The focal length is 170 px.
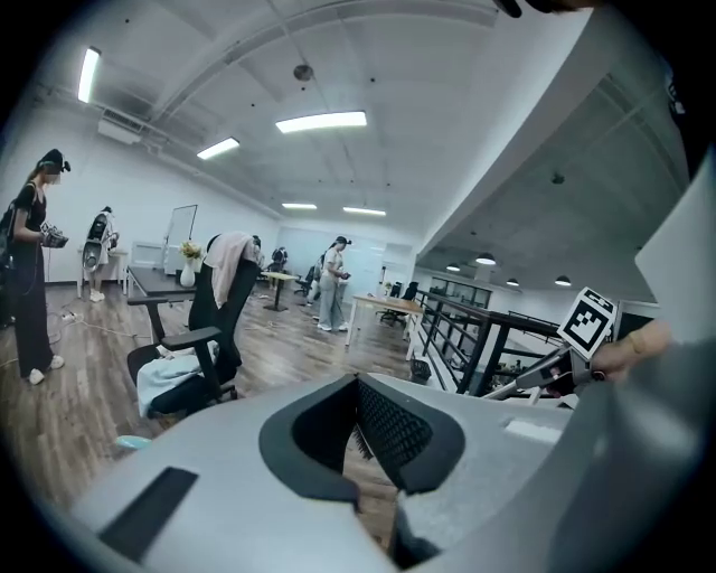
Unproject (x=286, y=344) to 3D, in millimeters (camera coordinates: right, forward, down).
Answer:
(-912, 2072, 708)

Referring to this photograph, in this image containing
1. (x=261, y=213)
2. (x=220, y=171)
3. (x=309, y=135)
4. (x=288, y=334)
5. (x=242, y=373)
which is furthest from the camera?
(x=261, y=213)

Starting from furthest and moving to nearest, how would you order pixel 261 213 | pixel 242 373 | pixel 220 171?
1. pixel 261 213
2. pixel 220 171
3. pixel 242 373

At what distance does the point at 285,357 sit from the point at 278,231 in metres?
5.432

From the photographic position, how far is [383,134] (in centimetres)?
244.0

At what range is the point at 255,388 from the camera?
1.156 m

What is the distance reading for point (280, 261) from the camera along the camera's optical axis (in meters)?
4.960

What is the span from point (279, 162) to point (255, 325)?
4.290m

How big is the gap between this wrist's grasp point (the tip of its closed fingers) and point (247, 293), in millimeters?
902

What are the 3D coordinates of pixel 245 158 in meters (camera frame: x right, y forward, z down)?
(-3.027, 3.431, -3.598)

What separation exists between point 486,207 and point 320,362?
14.845 ft

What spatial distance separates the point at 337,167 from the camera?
380.4cm

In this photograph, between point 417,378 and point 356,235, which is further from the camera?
point 356,235

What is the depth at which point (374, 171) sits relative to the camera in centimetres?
370.8

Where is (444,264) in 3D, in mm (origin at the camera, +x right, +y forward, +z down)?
(3406, 6102, -987)

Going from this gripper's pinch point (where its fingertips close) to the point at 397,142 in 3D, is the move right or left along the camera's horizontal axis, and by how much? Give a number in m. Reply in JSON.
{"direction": "right", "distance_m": 0.764}

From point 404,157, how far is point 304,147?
224.0cm

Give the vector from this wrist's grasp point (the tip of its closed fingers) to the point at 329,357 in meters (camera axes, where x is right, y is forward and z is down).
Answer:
(-0.343, 1.879, 0.777)

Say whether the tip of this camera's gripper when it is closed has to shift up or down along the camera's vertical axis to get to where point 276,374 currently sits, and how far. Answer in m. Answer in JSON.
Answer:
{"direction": "down", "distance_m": 0.750}

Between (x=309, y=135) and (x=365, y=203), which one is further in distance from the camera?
(x=365, y=203)

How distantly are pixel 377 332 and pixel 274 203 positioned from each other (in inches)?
217.23

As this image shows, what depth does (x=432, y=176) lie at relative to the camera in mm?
3219

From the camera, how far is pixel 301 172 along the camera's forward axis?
4.264 meters

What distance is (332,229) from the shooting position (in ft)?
18.052

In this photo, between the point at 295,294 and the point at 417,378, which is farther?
the point at 295,294

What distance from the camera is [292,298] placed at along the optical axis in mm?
4750

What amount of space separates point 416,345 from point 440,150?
3544 mm
